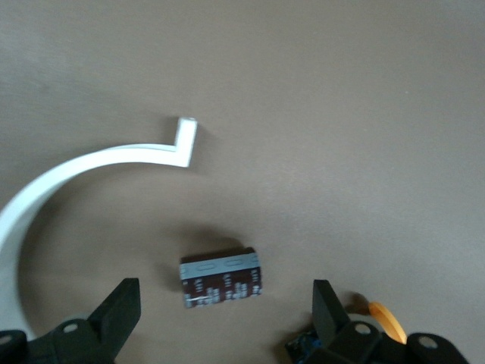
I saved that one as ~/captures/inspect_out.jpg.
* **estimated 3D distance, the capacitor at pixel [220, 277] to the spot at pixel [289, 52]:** 14.5 cm
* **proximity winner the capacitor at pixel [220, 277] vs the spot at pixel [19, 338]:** the spot at pixel [19, 338]
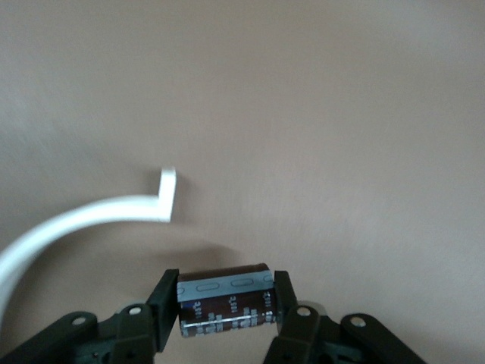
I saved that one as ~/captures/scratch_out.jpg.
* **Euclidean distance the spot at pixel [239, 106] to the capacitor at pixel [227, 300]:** 11.5 cm
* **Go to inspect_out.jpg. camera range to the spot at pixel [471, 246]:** 24.3 cm
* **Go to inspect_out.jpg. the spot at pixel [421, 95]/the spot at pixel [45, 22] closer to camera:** the spot at pixel [45, 22]
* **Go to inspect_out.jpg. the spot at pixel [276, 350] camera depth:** 20.9 cm
